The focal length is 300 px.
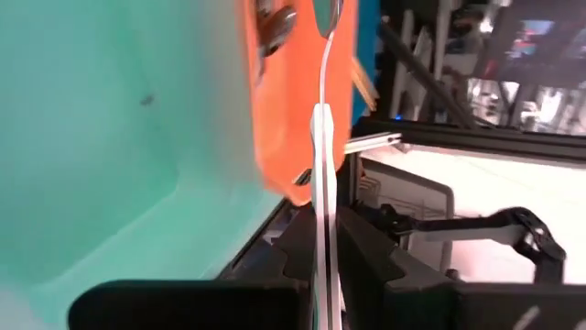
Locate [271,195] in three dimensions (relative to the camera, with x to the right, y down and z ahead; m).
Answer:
(-0.030, 0.034, 0.364)

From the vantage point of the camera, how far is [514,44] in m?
0.91

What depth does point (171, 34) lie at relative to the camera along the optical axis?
211 mm

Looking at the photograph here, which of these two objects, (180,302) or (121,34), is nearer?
(180,302)

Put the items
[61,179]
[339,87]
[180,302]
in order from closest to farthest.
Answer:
[180,302]
[61,179]
[339,87]

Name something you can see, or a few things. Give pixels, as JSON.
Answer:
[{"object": "bowl", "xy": [330, 11]}]

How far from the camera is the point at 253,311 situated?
0.04 m

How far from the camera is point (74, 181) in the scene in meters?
0.17

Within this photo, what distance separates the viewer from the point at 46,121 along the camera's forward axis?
15.1 centimetres

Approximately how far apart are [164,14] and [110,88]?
6.7 centimetres

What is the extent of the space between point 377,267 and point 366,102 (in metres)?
0.43

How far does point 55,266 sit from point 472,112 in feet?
1.83

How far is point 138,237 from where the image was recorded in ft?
0.69

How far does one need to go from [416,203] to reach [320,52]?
107.8 cm

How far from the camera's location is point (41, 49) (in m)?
0.15

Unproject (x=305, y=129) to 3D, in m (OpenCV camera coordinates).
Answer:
(0.011, -0.044, 0.344)

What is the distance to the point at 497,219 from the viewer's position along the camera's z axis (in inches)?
23.97

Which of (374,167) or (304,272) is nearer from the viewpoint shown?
(304,272)
